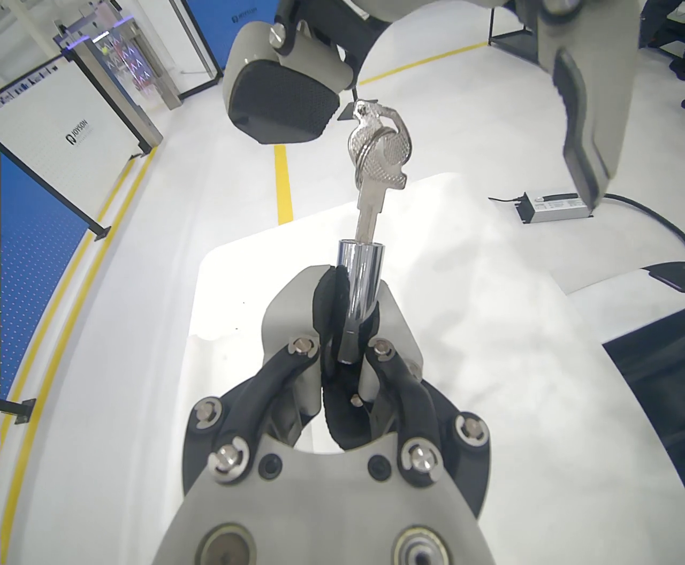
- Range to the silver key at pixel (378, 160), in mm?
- That's 98 mm.
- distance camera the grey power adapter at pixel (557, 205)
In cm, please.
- 104 cm or so.
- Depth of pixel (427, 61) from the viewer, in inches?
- Somewhere near 91 in.
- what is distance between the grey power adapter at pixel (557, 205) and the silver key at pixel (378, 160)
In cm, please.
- It's about 138 cm.
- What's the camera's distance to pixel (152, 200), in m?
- Close to 2.30 m.
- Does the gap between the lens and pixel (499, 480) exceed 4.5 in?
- Yes.
